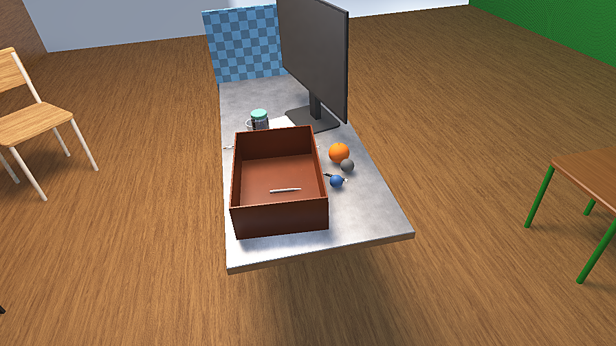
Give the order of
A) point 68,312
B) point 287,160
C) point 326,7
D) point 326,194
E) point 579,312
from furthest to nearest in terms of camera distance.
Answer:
point 68,312 > point 579,312 > point 287,160 > point 326,7 > point 326,194

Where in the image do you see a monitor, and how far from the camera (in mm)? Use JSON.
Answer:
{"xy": [316, 59], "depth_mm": 1306}

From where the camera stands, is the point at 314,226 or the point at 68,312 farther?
the point at 68,312

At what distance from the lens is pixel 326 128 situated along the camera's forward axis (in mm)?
1463

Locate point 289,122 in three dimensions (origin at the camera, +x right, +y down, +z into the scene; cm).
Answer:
(-7.5, -19.9, 146.8)

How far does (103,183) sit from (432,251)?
2.214 metres

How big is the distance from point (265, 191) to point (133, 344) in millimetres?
1069

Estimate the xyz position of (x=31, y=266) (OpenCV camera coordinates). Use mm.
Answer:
(-1521, 513, 2052)

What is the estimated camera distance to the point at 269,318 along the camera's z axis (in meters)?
1.729

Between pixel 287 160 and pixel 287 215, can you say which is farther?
pixel 287 160

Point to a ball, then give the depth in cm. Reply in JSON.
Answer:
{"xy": [336, 181], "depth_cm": 115.9}

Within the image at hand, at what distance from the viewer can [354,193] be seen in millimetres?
1163

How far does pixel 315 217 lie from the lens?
1013mm

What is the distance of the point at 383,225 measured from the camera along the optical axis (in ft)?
3.439

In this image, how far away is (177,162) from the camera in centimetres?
277.0

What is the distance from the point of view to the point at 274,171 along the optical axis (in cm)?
126.7

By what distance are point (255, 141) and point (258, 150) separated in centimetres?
3.5

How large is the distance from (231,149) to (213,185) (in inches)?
47.18

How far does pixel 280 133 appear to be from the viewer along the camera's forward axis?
4.187ft
